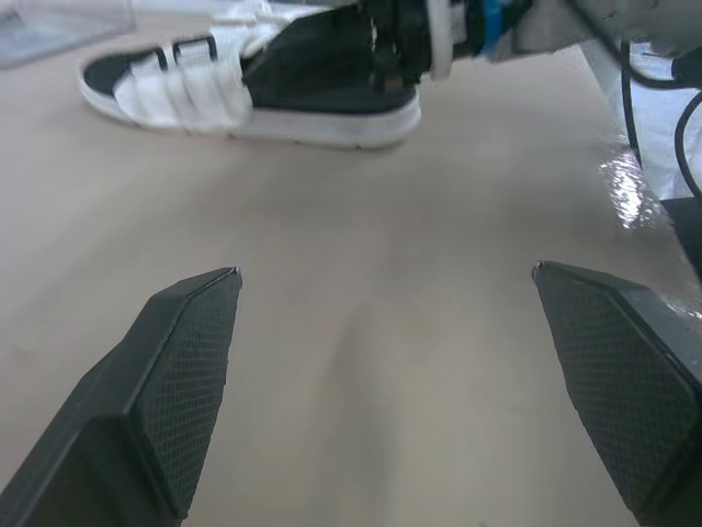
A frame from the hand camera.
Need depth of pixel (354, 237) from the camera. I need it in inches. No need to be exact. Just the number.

9

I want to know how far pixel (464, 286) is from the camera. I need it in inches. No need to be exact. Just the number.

8

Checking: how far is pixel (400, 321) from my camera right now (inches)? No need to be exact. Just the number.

7

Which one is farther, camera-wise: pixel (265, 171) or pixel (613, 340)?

pixel (265, 171)

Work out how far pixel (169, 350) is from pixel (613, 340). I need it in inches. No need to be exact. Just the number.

3

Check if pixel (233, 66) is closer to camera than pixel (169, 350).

nope

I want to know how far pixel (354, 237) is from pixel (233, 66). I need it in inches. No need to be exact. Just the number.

5

